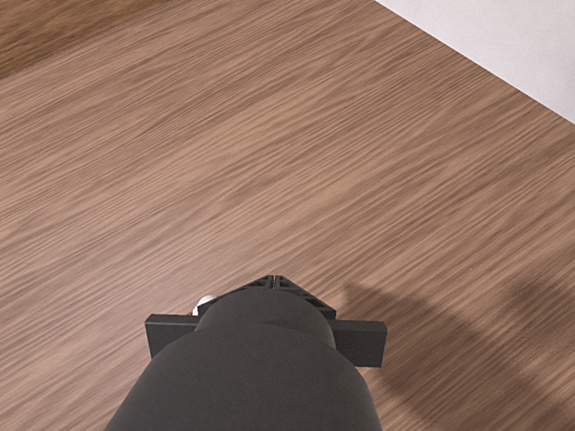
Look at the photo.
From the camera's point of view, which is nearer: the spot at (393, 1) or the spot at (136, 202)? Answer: the spot at (136, 202)
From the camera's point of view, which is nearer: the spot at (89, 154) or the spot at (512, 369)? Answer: the spot at (512, 369)
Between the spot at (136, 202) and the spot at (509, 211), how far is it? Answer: around 0.420 m
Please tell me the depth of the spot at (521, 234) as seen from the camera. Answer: around 0.219 m
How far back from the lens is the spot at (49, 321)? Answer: around 0.241 m
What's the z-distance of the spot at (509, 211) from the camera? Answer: around 0.228 m
